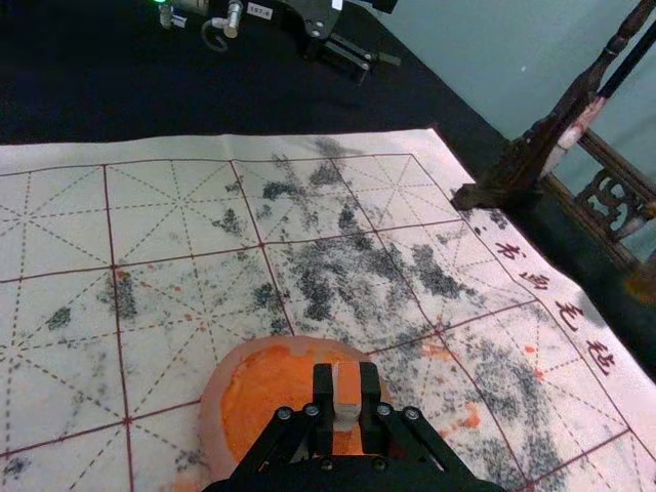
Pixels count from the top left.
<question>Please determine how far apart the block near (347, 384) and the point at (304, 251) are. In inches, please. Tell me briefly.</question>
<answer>~6.7 inches</answer>
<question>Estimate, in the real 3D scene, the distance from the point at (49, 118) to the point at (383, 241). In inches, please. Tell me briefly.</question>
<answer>I'd say 11.7 inches.</answer>
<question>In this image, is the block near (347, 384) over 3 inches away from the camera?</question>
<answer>yes</answer>
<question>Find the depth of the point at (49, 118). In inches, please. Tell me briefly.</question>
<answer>13.2 inches, roughly.</answer>
